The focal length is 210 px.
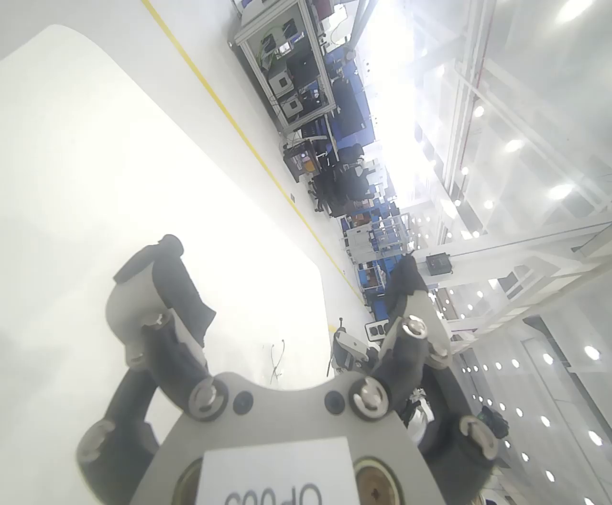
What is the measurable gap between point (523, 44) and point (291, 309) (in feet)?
19.033

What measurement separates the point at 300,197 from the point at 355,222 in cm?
318.3

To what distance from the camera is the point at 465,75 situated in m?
4.419

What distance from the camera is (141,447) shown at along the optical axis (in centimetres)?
6.6

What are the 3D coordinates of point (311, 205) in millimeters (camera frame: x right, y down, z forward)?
(320, -836, 3950)

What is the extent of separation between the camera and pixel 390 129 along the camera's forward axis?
5368 millimetres

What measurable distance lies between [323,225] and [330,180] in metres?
0.890

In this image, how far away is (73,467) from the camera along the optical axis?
19.0cm

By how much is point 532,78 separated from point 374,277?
15.422 ft

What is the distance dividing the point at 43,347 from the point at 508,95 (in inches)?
250.58

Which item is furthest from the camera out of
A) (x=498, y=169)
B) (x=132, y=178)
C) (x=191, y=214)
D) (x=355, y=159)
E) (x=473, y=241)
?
(x=473, y=241)

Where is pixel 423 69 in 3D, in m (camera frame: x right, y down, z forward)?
(2.797, -3.924, 4.622)

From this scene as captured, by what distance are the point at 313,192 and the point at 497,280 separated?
19.063 ft

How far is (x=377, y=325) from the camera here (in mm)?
404

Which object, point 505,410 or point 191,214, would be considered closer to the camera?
point 191,214

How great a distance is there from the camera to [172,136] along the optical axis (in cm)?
40.4

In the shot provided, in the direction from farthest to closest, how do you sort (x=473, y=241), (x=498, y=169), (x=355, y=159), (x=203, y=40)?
1. (x=473, y=241)
2. (x=498, y=169)
3. (x=355, y=159)
4. (x=203, y=40)

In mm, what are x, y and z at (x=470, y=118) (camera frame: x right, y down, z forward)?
(3991, -2984, 4826)

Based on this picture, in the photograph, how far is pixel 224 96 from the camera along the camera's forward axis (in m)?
2.036

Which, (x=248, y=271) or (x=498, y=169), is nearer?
(x=248, y=271)

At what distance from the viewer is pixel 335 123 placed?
3.200 meters

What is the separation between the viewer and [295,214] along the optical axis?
3.023 meters

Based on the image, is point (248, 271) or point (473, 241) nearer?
point (248, 271)
